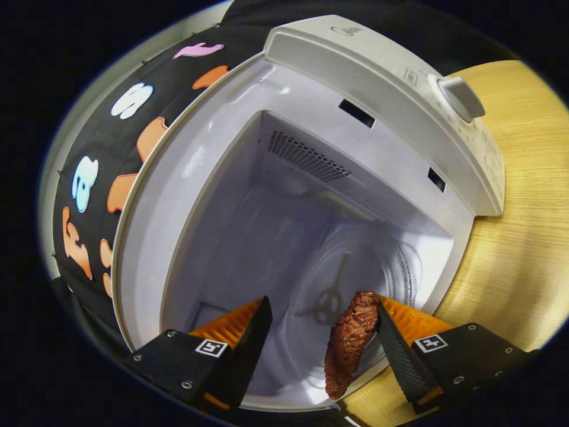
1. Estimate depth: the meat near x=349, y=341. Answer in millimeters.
About 89 mm.
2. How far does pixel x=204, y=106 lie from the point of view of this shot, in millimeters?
Pixel x=204, y=106 sits about 69 mm away.
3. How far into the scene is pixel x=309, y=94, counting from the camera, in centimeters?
It's roughly 8.0 cm from the lens.
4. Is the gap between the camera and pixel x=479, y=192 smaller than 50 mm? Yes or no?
No.
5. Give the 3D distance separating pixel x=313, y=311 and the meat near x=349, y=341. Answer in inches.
Approximately 5.8 in.
